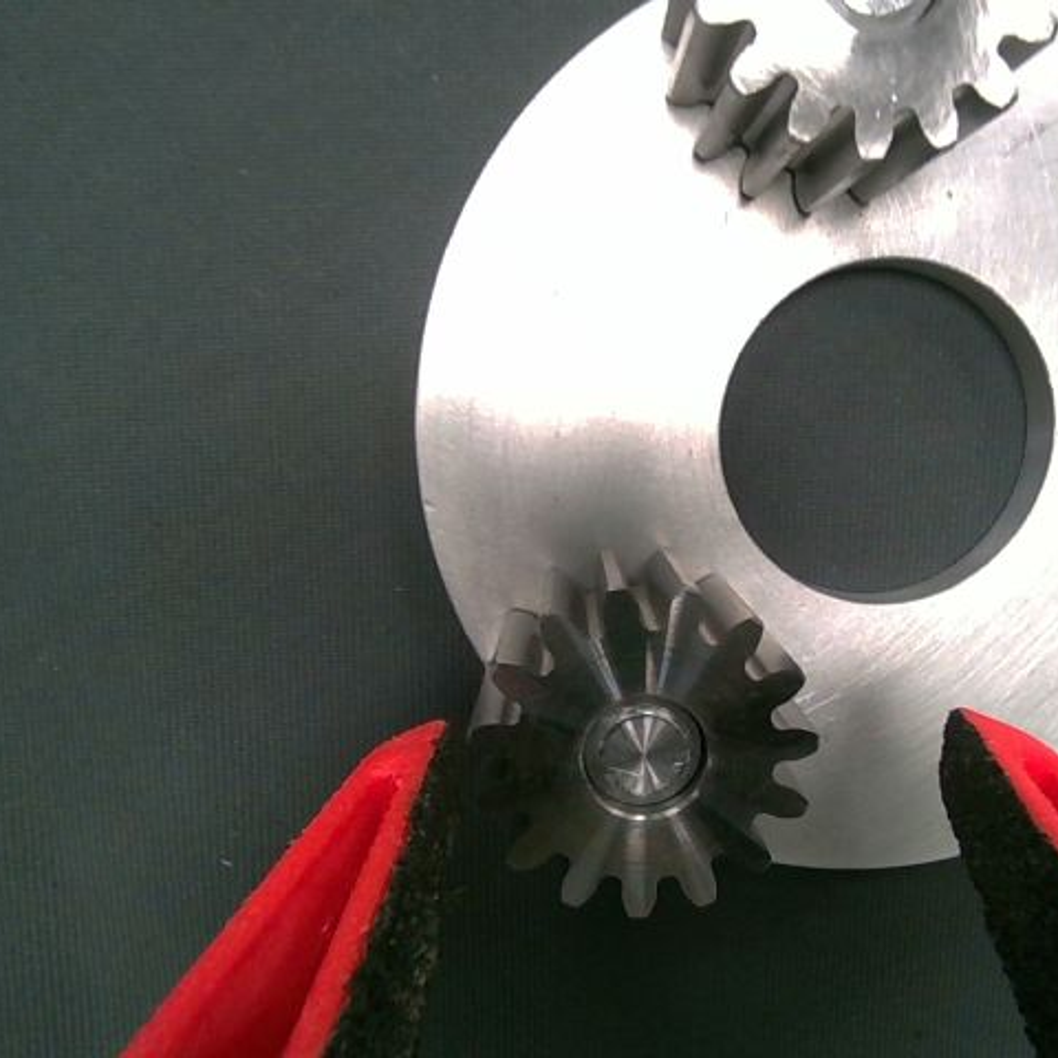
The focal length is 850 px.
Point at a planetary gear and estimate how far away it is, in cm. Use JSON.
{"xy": [624, 732], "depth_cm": 10.2}
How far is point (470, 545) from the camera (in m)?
0.125
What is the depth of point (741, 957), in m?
0.143
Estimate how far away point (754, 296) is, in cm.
12.3
